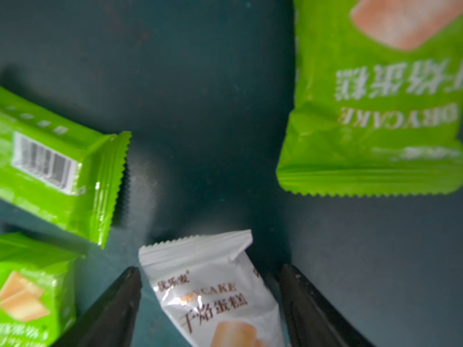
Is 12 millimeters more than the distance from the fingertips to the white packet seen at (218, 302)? no
